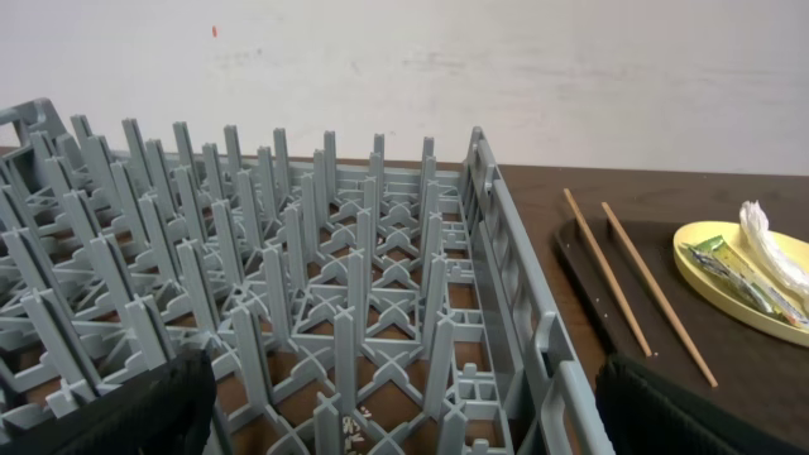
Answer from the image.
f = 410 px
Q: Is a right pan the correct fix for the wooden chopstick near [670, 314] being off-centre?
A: yes
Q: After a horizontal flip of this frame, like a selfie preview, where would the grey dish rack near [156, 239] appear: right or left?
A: right
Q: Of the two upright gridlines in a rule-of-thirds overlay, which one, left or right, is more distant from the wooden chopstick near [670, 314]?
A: left
